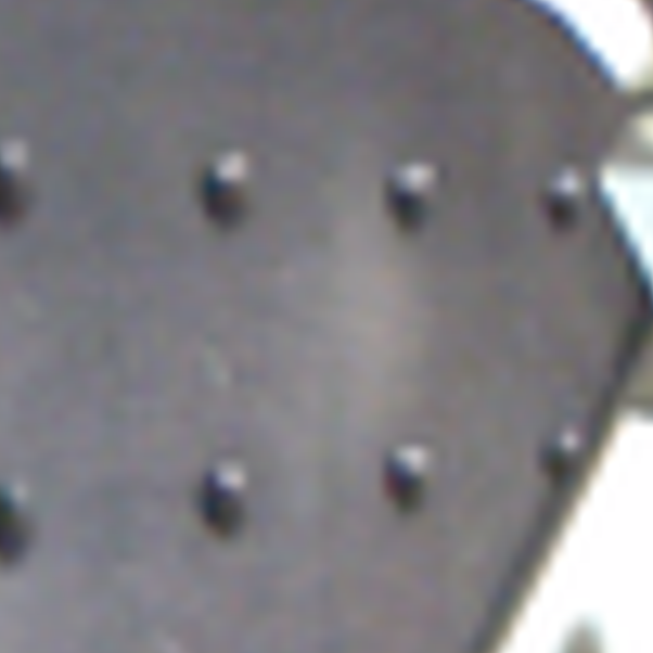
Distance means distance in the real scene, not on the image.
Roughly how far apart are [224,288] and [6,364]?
0.025 metres

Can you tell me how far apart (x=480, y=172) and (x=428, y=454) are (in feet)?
0.086

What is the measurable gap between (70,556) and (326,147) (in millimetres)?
44

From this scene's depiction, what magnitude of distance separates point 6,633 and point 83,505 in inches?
0.49

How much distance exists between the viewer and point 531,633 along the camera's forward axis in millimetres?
165

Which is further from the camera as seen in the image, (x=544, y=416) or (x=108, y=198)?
(x=544, y=416)

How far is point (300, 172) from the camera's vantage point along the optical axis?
0.481 feet

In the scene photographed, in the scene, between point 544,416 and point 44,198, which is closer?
point 44,198

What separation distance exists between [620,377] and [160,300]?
6.9cm

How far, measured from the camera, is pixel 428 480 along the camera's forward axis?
15.8 centimetres

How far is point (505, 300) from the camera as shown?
16.4cm

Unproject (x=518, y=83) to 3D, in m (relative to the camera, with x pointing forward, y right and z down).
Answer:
(0.164, 0.024, -0.023)

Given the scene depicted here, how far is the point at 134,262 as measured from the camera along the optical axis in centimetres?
13.6

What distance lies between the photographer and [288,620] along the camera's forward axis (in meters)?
0.148

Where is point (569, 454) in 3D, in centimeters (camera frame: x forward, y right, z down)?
(17.4, 3.2, 1.3)

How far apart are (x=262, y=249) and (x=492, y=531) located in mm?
42

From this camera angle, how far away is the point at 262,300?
14.5 cm

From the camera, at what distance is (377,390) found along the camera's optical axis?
0.153 metres

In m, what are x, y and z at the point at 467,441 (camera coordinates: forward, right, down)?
(0.161, 0.017, 0.010)

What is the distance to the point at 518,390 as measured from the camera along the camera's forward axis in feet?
0.544
